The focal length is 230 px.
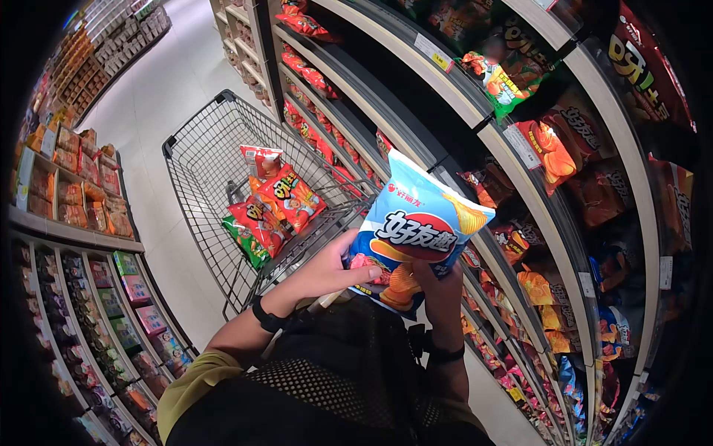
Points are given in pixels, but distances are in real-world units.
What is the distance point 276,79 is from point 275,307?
1164 mm

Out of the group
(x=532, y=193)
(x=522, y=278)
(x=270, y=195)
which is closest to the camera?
(x=532, y=193)

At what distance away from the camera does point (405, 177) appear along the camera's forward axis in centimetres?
28.4

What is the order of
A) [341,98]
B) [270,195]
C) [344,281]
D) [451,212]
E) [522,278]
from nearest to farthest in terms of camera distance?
[451,212], [344,281], [522,278], [270,195], [341,98]

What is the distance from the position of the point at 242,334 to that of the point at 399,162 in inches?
13.59

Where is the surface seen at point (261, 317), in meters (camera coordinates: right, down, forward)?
(-0.151, 0.157, 0.310)

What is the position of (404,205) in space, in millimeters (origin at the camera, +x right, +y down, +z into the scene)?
(57, -14, 282)

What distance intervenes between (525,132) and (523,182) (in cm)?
10.1

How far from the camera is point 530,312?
1.992 feet

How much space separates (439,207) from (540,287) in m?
0.553

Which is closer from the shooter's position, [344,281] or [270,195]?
[344,281]

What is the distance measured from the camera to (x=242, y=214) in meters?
0.701

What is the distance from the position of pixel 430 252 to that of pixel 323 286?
0.510ft

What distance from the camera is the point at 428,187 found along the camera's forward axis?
0.287m

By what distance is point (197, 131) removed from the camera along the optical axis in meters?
0.727

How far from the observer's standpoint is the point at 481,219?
27.7 centimetres

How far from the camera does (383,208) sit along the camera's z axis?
0.298 meters

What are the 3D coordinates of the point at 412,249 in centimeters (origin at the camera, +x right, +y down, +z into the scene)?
(7.1, 4.4, 29.6)

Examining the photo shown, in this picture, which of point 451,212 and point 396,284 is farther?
point 396,284

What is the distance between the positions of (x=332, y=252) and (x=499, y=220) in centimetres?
53.3

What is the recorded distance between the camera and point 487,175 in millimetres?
568

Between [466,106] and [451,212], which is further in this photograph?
[466,106]

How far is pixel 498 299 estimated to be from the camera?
0.709m
